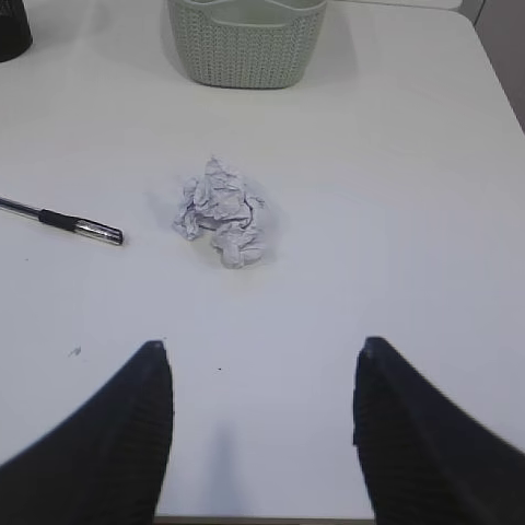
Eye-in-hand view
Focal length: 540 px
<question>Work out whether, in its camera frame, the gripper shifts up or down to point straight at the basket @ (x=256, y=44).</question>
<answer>It's up.</answer>
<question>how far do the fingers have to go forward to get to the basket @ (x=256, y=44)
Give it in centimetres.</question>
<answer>Around 43 centimetres to go.</answer>
